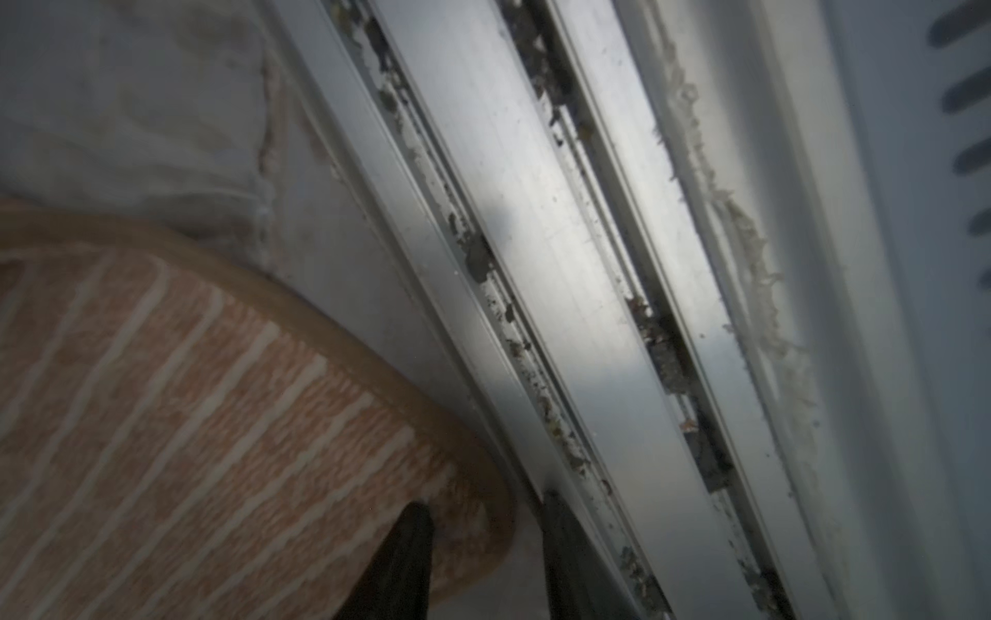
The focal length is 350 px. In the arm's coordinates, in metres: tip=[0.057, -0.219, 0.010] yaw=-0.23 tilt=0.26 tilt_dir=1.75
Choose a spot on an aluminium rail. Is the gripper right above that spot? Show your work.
Aluminium rail: pixel (535, 300)
Where the gripper would land: (491, 512)
Offset right in the picture ≈ 0.011 m
Offset up in the picture ≈ 0.056 m
Picture right, in the arm's axes = (cos(yaw), sin(yaw)) = (cos(-0.23), sin(-0.23)) = (0.974, -0.228)
Picture up, in the arm's axes = (-sin(yaw), cos(yaw)) = (0.228, 0.974)
Move = offset right × picture right + offset up × picture up = 0.011 × (0.974, -0.228) + 0.056 × (0.228, 0.974) = (0.023, 0.052) m
Goal = tip + move = (0.057, -0.219) + (0.023, 0.052) = (0.080, -0.167) m
Distance to move = √(0.023² + 0.052²) = 0.057 m
Lined up (within 0.02 m)? 0.057 ≥ 0.02, so no
